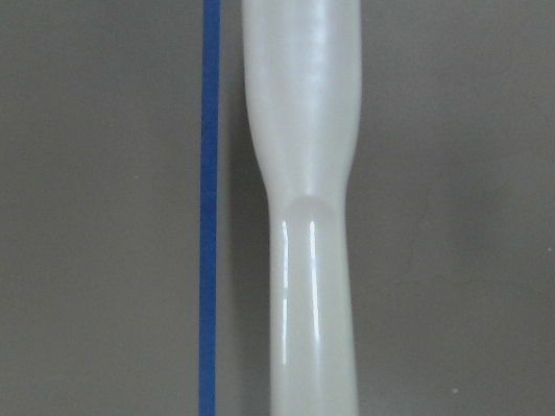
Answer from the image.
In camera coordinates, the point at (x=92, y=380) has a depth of 0.288m.
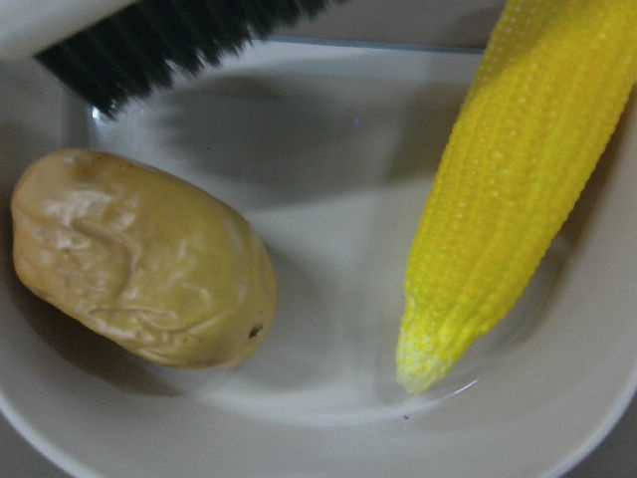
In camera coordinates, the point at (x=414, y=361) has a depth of 0.163m.
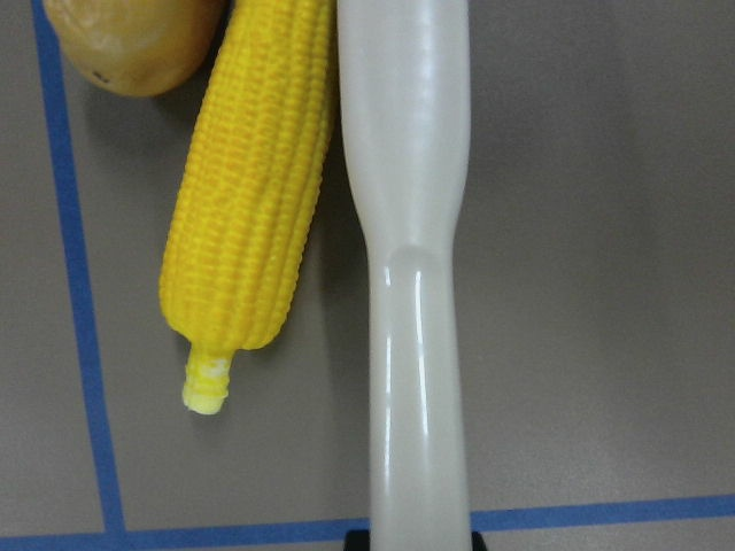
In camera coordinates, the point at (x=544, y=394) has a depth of 0.231m.
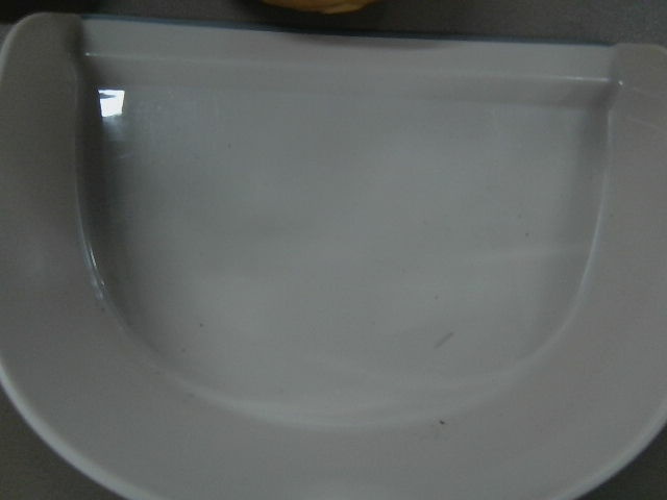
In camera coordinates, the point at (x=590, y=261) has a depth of 0.186m.
